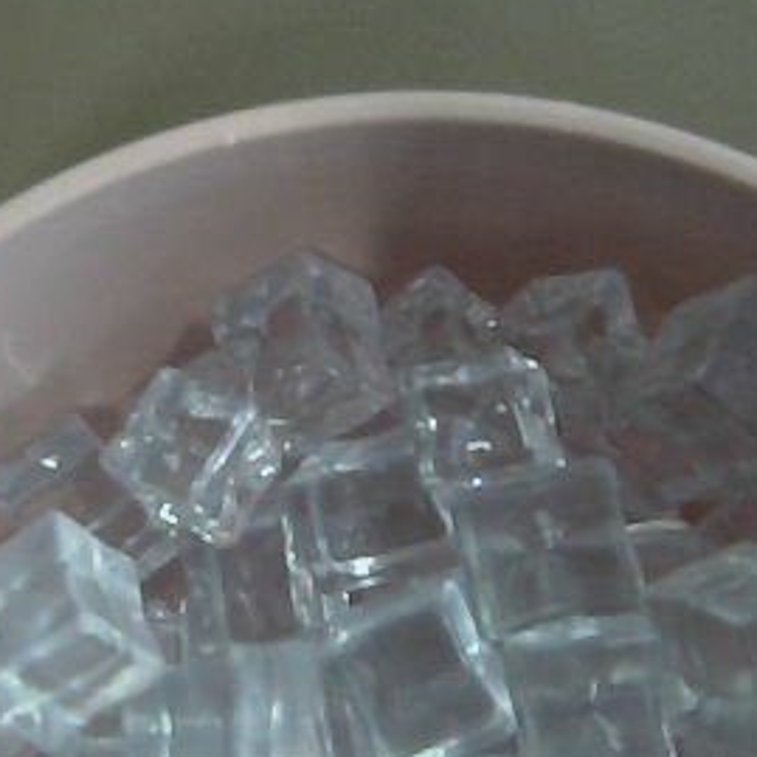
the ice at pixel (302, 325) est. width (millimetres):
24
